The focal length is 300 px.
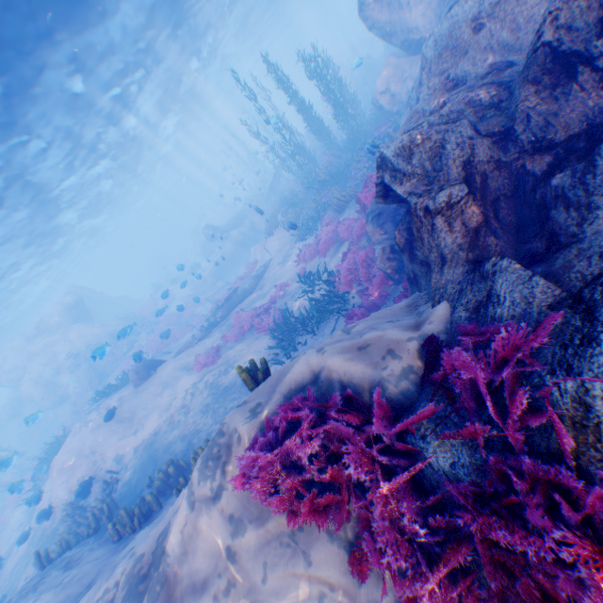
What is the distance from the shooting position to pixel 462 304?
378cm

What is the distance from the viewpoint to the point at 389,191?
5746 mm

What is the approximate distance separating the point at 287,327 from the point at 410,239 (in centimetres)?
689

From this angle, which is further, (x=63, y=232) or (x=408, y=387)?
(x=63, y=232)

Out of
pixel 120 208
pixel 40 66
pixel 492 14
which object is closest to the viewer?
pixel 492 14

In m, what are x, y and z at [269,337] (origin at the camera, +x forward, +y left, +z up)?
(12.76, 1.34, -1.53)

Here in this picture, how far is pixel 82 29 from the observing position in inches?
473

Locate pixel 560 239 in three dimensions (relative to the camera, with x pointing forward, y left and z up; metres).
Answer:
(3.32, -2.85, 0.68)

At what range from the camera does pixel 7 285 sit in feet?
90.3

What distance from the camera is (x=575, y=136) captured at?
376 cm

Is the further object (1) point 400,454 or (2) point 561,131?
(2) point 561,131

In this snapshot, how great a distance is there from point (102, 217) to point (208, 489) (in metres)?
45.2

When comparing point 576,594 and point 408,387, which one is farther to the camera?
point 408,387

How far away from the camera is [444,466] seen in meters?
2.65

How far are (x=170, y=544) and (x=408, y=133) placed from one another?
6.99 metres

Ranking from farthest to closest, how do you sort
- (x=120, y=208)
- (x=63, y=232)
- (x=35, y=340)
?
1. (x=120, y=208)
2. (x=63, y=232)
3. (x=35, y=340)

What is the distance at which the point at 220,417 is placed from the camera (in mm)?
10680

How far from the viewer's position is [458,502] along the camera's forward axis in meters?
2.41

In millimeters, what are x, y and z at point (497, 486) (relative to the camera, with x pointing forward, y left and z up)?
(2254, -1469, -1384)

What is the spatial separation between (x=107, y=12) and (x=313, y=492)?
61.3ft

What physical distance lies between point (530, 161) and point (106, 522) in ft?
44.8

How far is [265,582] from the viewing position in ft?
10.9

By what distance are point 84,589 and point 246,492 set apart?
229 inches
